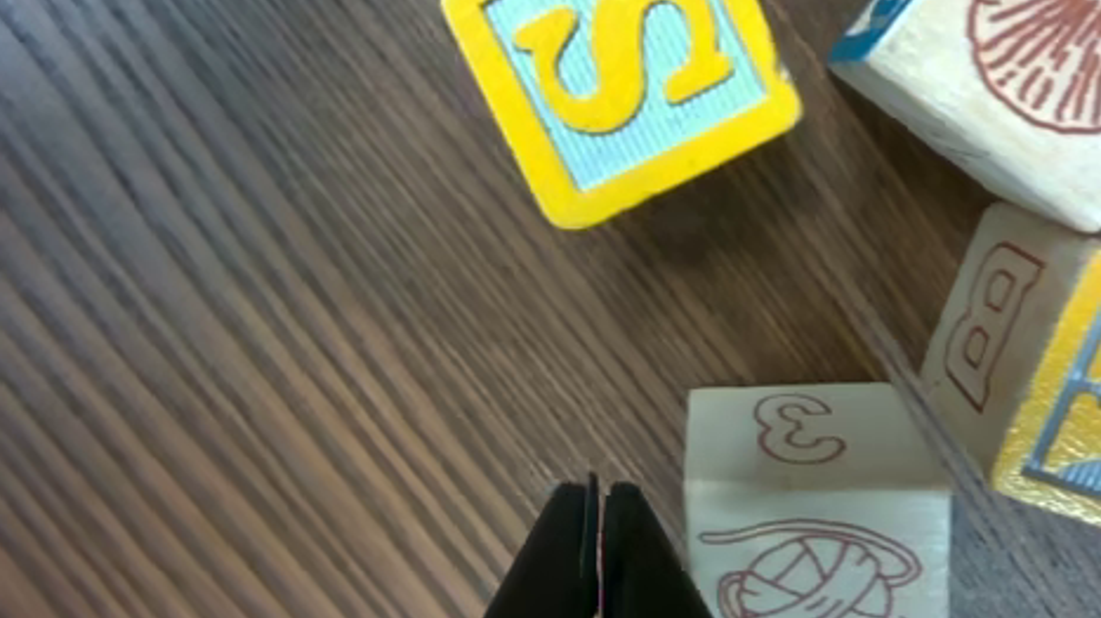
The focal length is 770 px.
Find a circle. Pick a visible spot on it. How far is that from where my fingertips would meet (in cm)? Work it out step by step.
Where the fingertips would meet: at (597, 519), depth ≈ 9.5 cm
Circle: at (814, 602), depth ≈ 9.0 cm
Forward = object depth − fingertip depth = 9.0 − 9.5 = -0.5 cm
Right of the fingertips ≈ 2.6 cm
Down from the fingertips ≈ 0.9 cm
Distance = √(forward² + right² + down²) = √((-0.5)² + 2.6² + 0.9²) = 2.8 cm
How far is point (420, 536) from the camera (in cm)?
13.2
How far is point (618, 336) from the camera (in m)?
0.118
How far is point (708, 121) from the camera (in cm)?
8.0
